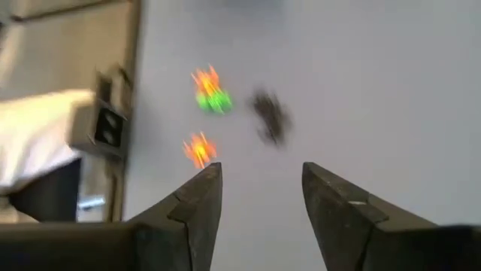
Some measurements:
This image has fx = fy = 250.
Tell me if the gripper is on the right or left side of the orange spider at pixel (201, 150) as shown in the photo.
right
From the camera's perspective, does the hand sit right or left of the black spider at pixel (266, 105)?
left
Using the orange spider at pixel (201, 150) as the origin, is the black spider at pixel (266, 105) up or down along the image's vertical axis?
up
